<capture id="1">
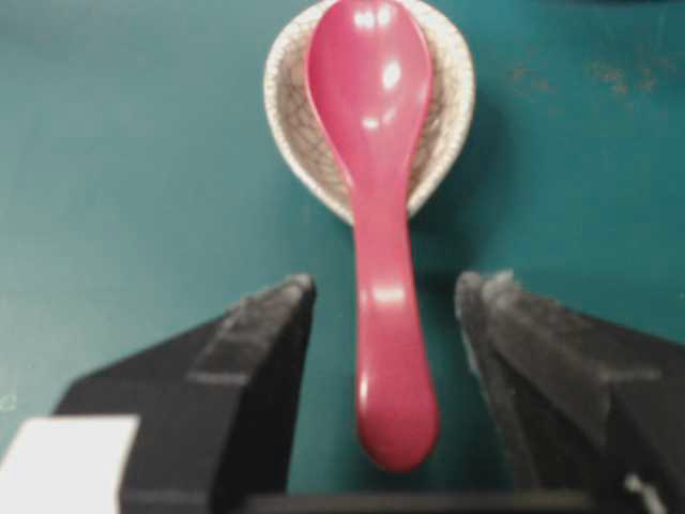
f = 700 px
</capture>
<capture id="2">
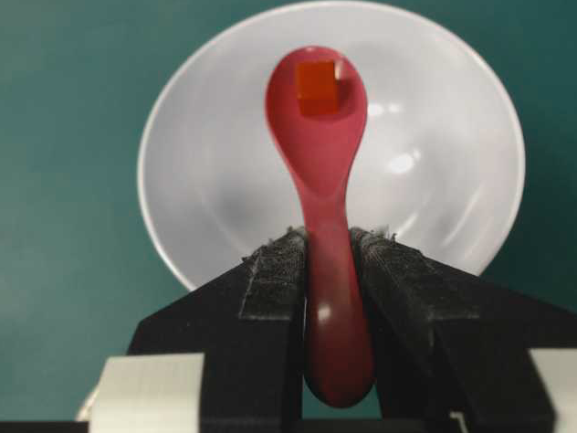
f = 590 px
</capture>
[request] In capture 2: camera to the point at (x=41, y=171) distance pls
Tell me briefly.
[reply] The point at (x=41, y=171) sits 32 cm from the camera.
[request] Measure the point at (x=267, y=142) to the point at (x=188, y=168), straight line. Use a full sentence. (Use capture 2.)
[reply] The distance separating the point at (x=267, y=142) and the point at (x=188, y=168) is roughly 5 cm.
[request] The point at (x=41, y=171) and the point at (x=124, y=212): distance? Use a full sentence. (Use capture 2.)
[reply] The segment joining the point at (x=41, y=171) and the point at (x=124, y=212) has a length of 6 cm.
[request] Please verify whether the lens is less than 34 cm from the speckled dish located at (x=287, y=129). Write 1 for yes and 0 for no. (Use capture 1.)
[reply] 1
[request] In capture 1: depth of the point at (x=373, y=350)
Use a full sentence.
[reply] Relative to the camera, the point at (x=373, y=350) sits at a depth of 15 cm.
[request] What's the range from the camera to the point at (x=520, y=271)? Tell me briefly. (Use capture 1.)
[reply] The scene depth at the point at (x=520, y=271) is 20 cm.
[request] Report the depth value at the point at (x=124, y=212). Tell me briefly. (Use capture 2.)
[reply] The point at (x=124, y=212) sits 31 cm from the camera.
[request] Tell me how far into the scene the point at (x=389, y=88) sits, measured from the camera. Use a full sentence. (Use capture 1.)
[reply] The point at (x=389, y=88) lies at roughly 22 cm from the camera.
